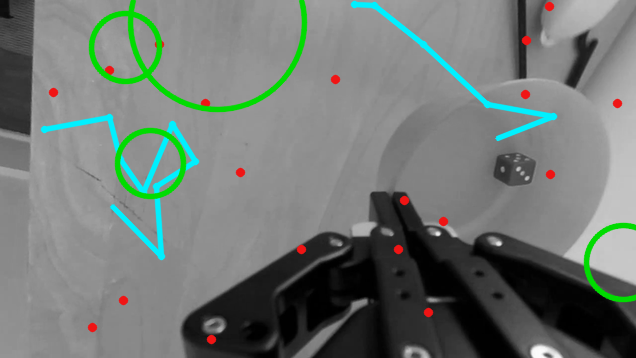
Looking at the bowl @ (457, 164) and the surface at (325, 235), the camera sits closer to the surface at (325, 235).
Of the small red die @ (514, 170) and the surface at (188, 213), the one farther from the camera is the surface at (188, 213).
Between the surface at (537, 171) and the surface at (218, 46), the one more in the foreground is the surface at (537, 171).
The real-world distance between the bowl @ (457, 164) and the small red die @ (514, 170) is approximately 1.2 in.
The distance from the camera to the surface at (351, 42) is 12.1 in.
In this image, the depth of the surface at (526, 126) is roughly 7.9 in.
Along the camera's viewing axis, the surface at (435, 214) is 9.0 in out.
